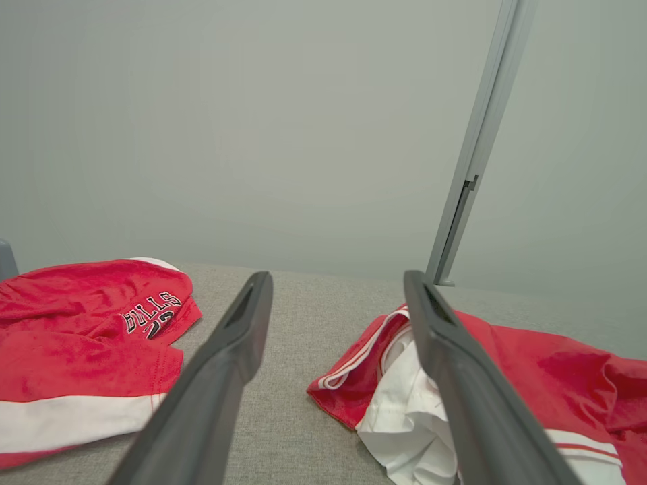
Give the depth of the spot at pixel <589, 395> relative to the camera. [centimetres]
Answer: It's 26.2 centimetres away.
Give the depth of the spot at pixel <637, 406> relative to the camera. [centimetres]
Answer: It's 24.9 centimetres away.
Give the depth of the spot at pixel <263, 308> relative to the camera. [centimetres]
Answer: It's 9.3 centimetres away.
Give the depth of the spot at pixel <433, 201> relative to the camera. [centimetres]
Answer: It's 72.9 centimetres away.
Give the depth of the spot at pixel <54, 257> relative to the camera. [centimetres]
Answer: It's 73.9 centimetres away.
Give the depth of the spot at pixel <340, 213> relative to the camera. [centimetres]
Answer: It's 73.1 centimetres away.
